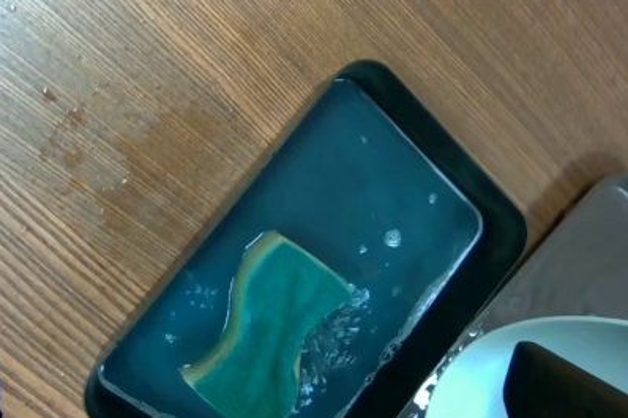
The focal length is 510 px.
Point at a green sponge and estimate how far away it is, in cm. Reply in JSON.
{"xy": [275, 322], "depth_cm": 35.2}
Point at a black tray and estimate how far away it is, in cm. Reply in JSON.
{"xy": [504, 227], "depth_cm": 39.1}
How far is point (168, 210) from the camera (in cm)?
32.5
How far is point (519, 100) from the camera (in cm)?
38.4
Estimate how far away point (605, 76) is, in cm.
40.2
